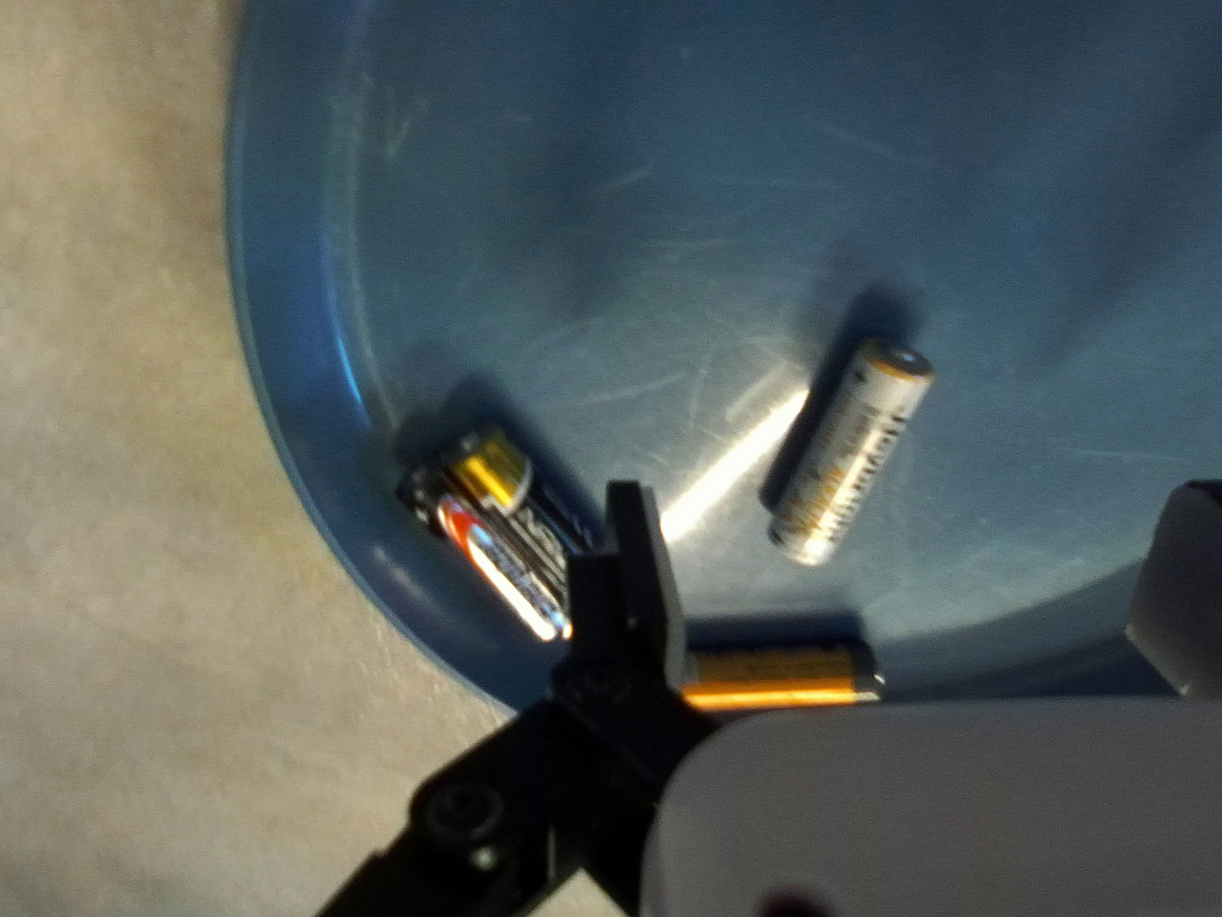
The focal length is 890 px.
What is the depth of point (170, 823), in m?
0.286
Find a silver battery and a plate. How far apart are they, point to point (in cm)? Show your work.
Silver battery: pixel (846, 452), depth ≈ 17.7 cm
Plate: pixel (580, 186), depth ≈ 16.1 cm
Gap across the image ≈ 7.2 cm
Depth gap = 17.7 - 16.1 = 1.6 cm
Total distance = √(gap across the image² + depth gap²) = √(7.2² + 1.6²) = 7.4 cm
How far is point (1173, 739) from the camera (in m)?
0.077
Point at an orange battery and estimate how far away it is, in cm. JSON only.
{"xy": [783, 676], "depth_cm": 21.5}
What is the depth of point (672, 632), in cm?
11.2
